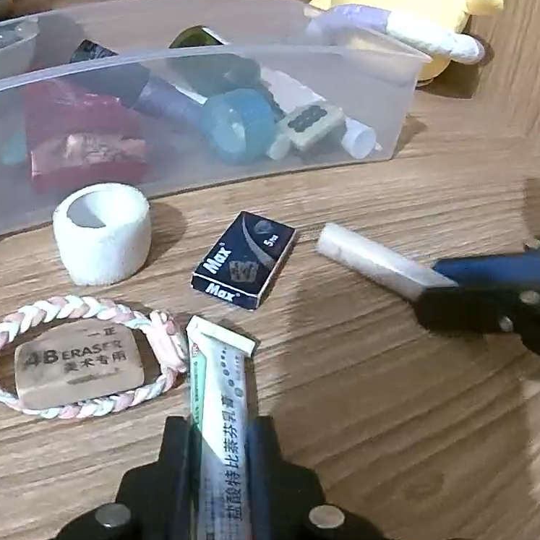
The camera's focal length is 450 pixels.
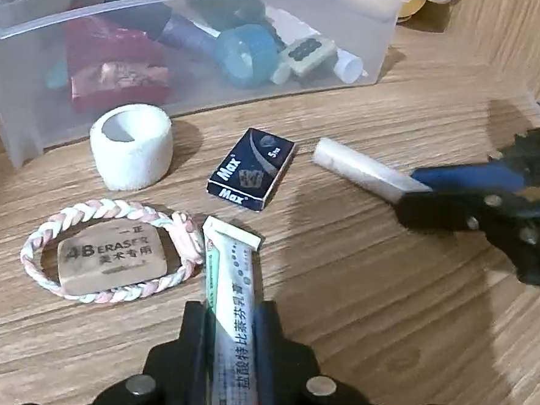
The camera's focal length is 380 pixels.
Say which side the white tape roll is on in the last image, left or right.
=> left
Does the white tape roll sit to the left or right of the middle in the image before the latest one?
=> left
